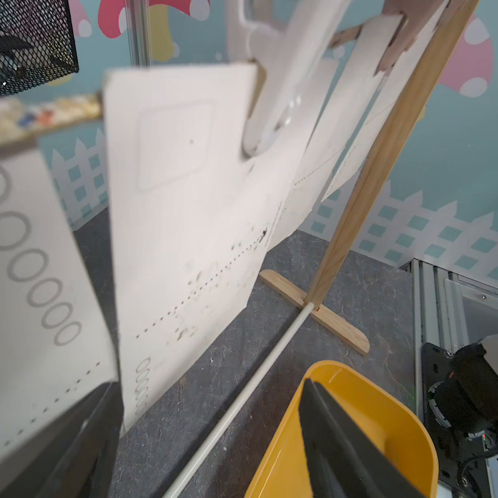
end effector line-up move for the white rod at pixel (198, 459) = 1.4 cm left; 29.4 cm down
remaining fingertip advance to the white rod at pixel (198, 459) = 13.2 cm
